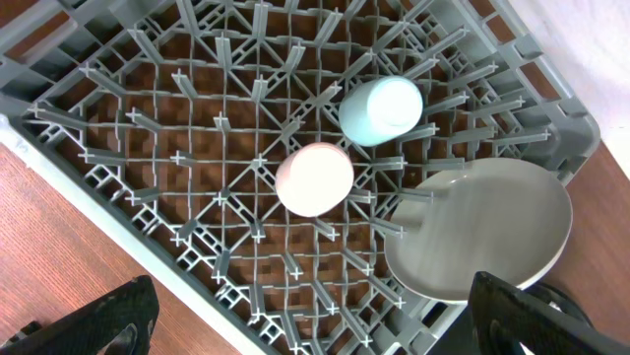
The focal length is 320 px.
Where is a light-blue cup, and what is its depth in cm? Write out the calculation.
Location: (381, 106)
Endpoints: (369, 81), (392, 138)
Apparent size = sqrt((392 - 369)^2 + (138 - 81)^2) = 61 px
Real size ≈ 6.1 cm
Distance = focal length * real size / apparent size = 320 * 6.1 / 61 = 32.0 cm
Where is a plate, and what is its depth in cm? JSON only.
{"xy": [490, 227], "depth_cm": 32.6}
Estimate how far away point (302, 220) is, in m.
0.396
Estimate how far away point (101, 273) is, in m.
0.354
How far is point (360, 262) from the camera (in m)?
0.392
